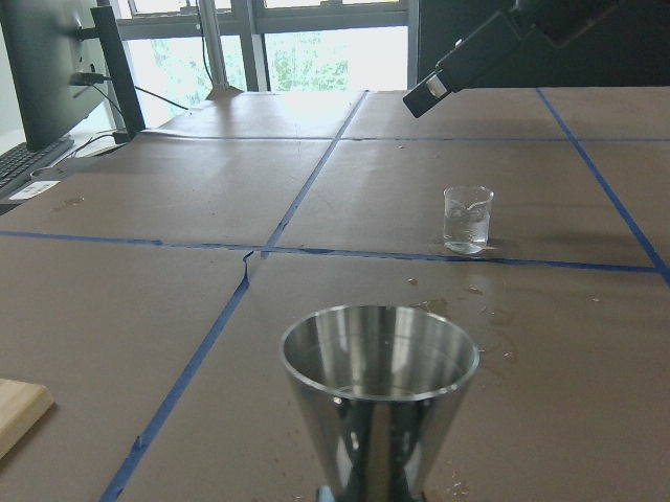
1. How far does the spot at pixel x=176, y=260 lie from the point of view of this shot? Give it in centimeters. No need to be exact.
around 54 cm
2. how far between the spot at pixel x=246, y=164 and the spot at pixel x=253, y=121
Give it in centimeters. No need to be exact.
around 25 cm
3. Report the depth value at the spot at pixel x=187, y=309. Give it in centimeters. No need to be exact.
around 46 cm
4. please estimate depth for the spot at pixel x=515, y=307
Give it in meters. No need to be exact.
around 0.43 m
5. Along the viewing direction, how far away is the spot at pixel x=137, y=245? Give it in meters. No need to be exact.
around 0.57 m
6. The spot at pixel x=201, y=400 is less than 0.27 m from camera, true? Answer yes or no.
no
